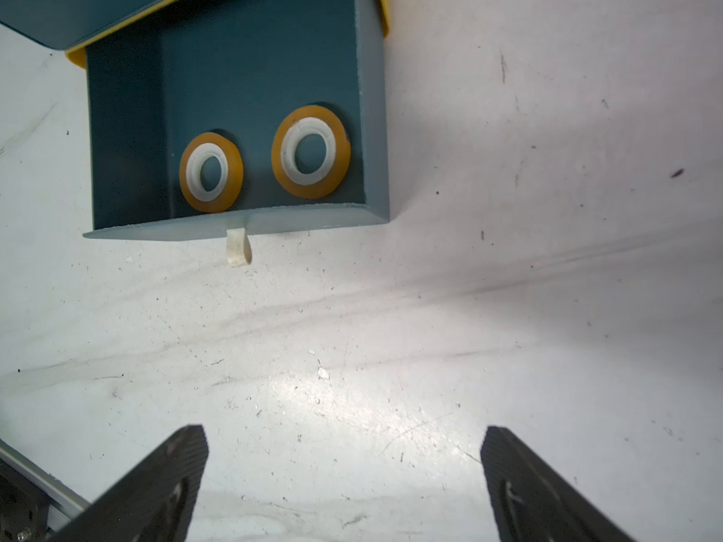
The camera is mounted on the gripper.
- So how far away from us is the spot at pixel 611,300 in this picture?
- 16 cm.
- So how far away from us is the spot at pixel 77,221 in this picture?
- 28 cm.
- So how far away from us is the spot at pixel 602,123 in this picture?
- 16 cm.
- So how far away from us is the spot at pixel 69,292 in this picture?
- 28 cm.
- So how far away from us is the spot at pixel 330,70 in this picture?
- 20 cm.
